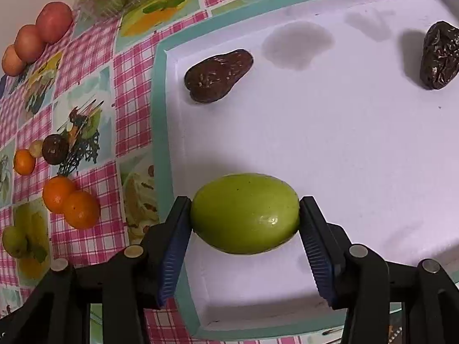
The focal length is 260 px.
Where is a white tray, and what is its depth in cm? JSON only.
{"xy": [449, 174], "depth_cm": 13.3}
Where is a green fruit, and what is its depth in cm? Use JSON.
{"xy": [249, 214], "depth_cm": 10.0}
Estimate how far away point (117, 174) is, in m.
0.216
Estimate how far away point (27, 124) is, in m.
0.303
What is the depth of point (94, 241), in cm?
20.0
